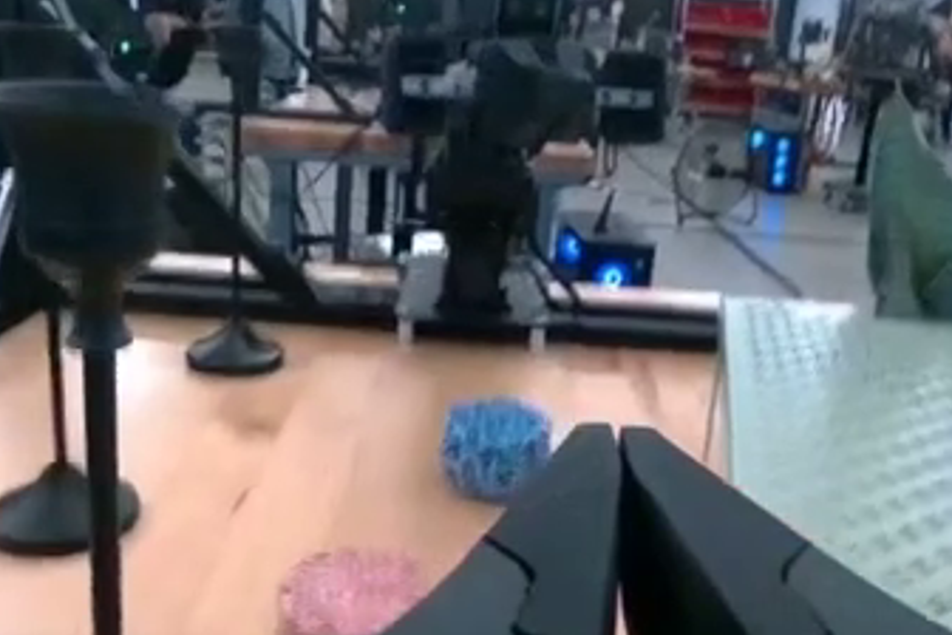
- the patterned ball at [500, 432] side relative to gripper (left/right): Left
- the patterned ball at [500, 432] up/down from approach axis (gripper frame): Down: 18.4 cm
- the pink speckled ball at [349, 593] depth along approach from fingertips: 19.2 cm
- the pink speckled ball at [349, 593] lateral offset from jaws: Left: 8.2 cm
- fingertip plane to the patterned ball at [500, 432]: 35.2 cm
